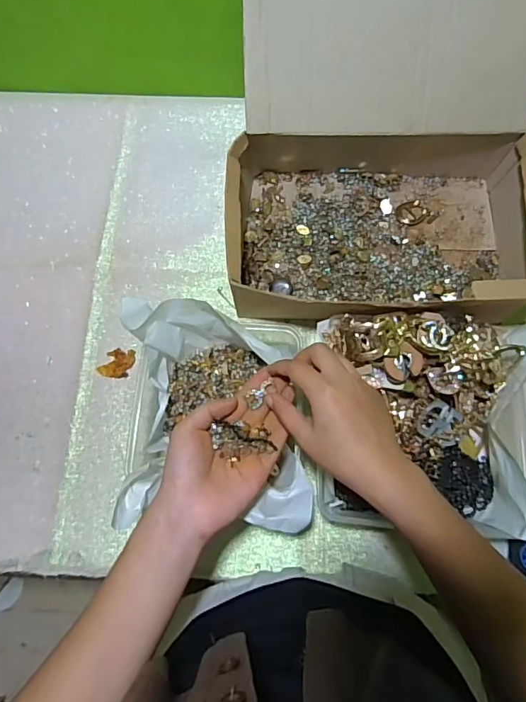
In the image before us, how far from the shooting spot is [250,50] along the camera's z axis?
0.464 meters

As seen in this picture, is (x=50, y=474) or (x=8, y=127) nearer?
(x=50, y=474)

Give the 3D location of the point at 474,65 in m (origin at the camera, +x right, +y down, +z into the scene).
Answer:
(0.226, -0.305, 0.457)

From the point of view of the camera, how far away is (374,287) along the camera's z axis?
21.89 inches

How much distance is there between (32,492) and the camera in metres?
0.535

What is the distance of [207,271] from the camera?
23.06 inches

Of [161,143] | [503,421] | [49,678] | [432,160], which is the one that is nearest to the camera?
[49,678]

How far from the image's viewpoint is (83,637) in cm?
34.7

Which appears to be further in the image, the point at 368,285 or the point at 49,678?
the point at 368,285

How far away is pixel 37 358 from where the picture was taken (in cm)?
56.3

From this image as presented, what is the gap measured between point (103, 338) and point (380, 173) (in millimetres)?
401

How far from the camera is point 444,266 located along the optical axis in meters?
0.561

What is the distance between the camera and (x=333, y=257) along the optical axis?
1.864 feet

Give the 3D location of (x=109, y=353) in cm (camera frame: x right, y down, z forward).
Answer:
(-17.6, -0.3, 56.0)

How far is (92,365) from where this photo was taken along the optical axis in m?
0.561

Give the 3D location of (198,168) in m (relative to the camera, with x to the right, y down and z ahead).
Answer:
(-0.088, -0.252, 0.621)

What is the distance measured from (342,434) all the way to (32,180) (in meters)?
0.532

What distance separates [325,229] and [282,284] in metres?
0.090

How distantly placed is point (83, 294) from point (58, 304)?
3.1cm

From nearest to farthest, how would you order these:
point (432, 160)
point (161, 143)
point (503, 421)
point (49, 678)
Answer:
point (49, 678) → point (503, 421) → point (432, 160) → point (161, 143)

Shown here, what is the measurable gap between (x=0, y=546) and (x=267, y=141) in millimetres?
506

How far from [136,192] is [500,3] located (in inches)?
18.61

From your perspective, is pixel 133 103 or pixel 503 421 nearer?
pixel 503 421
